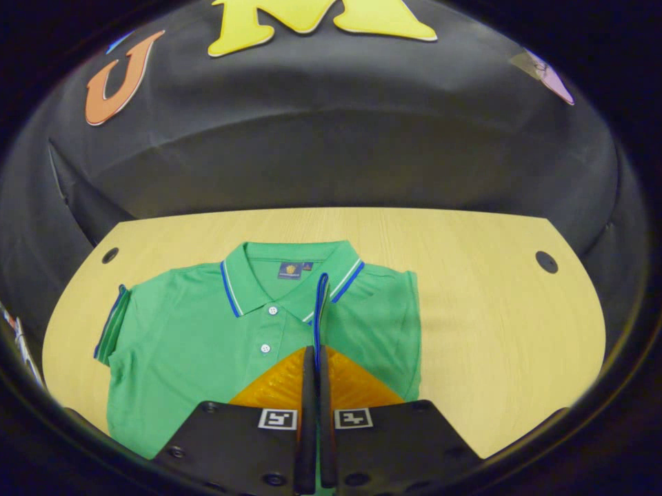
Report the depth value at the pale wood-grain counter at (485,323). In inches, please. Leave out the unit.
7

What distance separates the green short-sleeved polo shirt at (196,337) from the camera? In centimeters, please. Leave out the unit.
19

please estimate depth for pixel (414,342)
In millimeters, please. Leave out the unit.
185

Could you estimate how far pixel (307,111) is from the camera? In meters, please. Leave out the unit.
0.25

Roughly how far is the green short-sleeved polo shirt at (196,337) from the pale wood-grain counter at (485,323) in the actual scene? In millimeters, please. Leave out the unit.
317

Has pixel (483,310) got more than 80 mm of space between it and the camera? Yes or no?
Yes.

